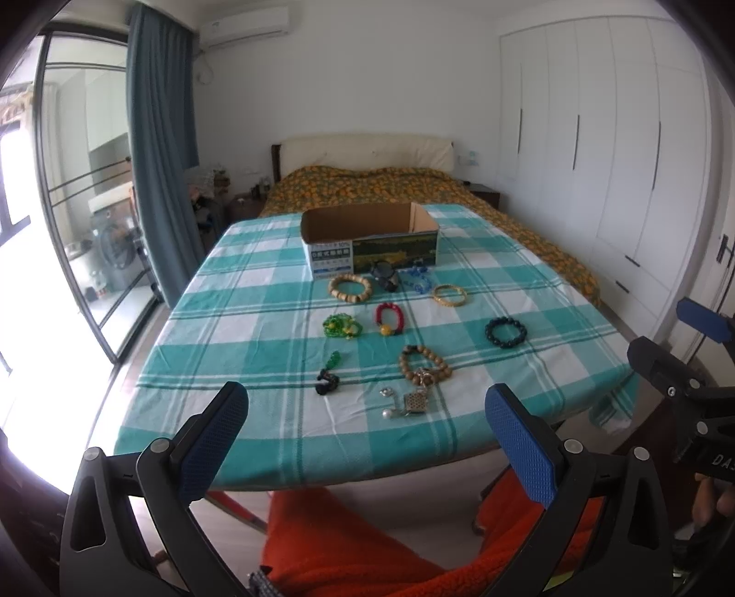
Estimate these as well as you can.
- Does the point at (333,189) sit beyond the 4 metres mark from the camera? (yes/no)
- no
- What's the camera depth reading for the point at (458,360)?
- around 0.382 metres
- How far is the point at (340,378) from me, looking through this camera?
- around 0.363 metres
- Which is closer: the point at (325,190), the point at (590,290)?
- the point at (590,290)
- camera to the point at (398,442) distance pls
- around 0.283 metres
